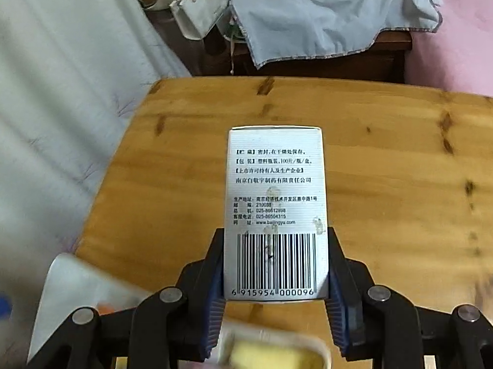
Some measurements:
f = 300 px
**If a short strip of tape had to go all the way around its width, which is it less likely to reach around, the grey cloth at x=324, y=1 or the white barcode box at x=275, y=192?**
the grey cloth

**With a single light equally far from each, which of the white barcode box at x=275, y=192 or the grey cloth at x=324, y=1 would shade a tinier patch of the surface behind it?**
the white barcode box

